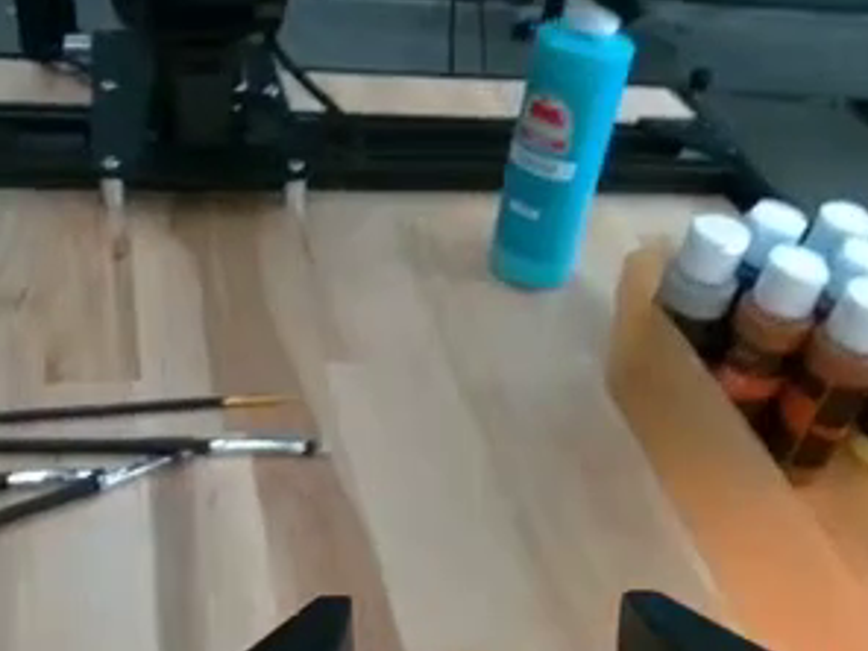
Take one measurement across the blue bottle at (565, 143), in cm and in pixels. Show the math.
Real size ~ 5.1 cm
Edges: (514, 131), (608, 154)
Size in pixels = sqrt((608 - 514)**2 + (154 - 131)**2) = 97 px
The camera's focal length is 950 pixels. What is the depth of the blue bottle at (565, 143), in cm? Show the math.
Depth = focal length * real size / size in pixels = 950 * 5.1 / 97 = 49.9 cm
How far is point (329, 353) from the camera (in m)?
0.479
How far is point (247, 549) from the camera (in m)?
0.377
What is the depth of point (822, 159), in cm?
287.3
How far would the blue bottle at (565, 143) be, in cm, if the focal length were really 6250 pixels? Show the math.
Depth = focal length * real size / size in pixels = 6250 * 5.1 / 97 = 328.6 cm
